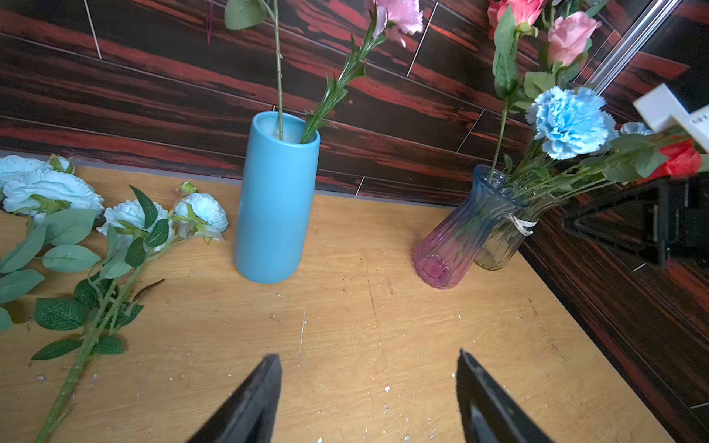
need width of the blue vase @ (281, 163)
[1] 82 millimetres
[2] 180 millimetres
[1]
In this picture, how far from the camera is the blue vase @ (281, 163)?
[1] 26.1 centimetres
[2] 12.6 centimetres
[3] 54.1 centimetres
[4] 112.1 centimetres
[1]
